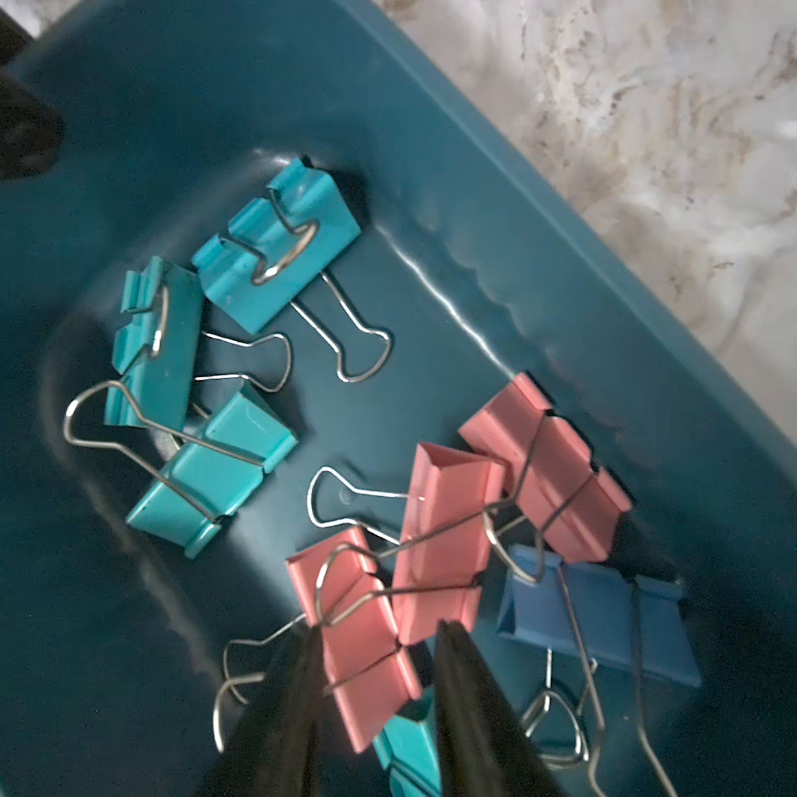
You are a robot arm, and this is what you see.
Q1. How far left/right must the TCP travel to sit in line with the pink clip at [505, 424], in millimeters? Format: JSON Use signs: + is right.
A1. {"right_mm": 38}

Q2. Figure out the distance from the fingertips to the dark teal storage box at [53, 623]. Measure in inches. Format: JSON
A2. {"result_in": 3.8}

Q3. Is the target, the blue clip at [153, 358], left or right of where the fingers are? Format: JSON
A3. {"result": "left"}

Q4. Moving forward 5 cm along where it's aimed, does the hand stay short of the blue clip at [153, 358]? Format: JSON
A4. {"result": true}

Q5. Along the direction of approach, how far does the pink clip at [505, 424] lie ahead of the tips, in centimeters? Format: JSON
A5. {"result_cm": 5.9}

